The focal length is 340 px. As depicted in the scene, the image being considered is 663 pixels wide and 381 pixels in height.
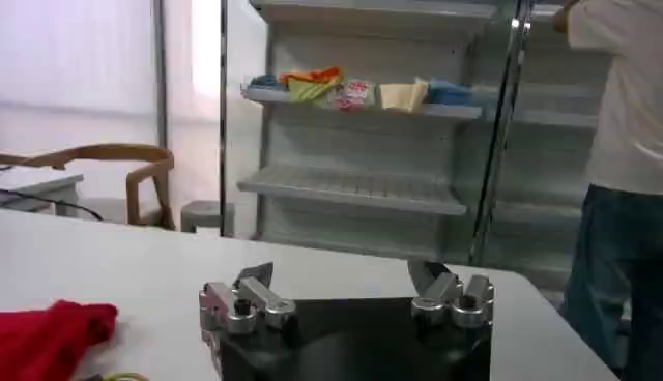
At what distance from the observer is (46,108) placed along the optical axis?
210.4cm

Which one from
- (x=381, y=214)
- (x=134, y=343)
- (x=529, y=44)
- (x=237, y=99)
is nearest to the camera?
(x=134, y=343)

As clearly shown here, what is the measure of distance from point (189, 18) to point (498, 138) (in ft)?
5.594

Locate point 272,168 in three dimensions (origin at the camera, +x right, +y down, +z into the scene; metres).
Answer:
(-0.299, -0.138, 1.643)

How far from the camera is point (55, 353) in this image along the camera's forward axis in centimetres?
31.7

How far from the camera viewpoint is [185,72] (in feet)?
6.305

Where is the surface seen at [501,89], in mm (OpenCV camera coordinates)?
(534, -345, 1093)

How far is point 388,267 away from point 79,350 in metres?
0.442

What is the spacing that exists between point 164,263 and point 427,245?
135.8cm

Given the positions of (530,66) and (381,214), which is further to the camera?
(381,214)

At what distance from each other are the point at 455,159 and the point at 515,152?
31.3 cm

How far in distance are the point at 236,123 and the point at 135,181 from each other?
0.536 metres

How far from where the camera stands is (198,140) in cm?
200.7

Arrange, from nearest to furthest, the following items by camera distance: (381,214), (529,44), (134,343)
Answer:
(134,343) → (529,44) → (381,214)

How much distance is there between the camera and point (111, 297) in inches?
17.83

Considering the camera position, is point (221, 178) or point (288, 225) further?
point (288, 225)

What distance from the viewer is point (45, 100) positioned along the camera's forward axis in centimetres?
209.3

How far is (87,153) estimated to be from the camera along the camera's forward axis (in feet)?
5.815

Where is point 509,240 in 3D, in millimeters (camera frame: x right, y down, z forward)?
(696, 174, 1368)

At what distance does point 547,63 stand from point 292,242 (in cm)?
130.5

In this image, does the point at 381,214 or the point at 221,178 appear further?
the point at 381,214

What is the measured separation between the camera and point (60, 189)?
3.351 ft

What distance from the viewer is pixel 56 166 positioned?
1.615 meters
